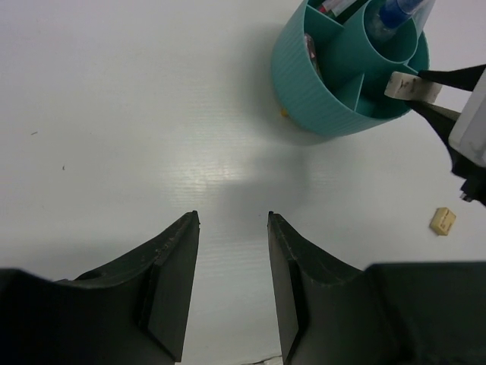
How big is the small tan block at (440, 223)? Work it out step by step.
Physical span ≈ 3.7 cm
Edges: (436, 233), (448, 209)
Span in pixels = √((448 - 436)² + (233 - 209)²) = 27 px
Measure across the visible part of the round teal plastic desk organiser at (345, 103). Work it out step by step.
Physical span ≈ 10.7 cm
Edges: (318, 133), (364, 28)
Span in pixels = √((364 - 318)² + (133 - 28)²) = 115 px
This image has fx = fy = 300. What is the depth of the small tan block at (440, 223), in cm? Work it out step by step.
Distance = focal length · physical span / span in pixels = 300 · 3.7 / 27 = 41.1 cm
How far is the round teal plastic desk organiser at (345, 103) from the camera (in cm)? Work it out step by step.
Distance = focal length · physical span / span in pixels = 300 · 10.7 / 115 = 27.9 cm
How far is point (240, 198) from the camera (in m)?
0.318
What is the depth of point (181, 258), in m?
0.115
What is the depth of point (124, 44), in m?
0.297
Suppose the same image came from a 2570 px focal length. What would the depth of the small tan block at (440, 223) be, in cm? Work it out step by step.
Distance = focal length · physical span / span in pixels = 2570 · 3.7 / 27 = 352.2 cm
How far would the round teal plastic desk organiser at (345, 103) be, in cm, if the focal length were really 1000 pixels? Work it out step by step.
Distance = focal length · physical span / span in pixels = 1000 · 10.7 / 115 = 93.0 cm
